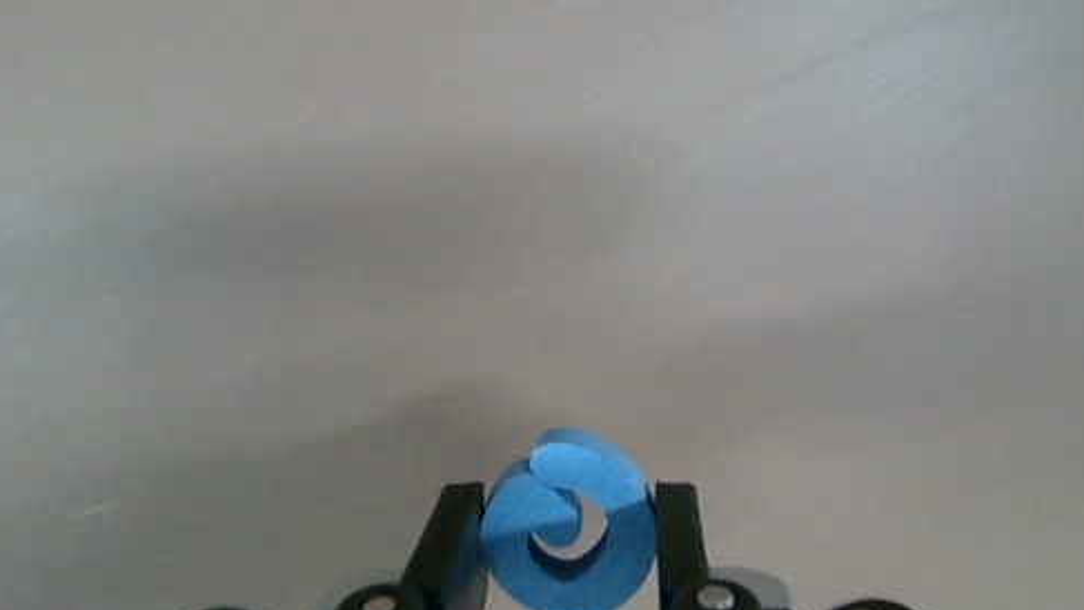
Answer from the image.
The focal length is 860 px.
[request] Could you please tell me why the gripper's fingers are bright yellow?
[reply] They're actually black, not yellow.
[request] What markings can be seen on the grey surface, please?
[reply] Faint, light scratches or streaks.
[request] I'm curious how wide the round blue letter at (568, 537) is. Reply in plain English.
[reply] The estimated width of the round blue letter at (568, 537) is 1.2 in.
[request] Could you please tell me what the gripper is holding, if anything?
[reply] The gripper is holding a blue, rounded, curled object between its two fingers.
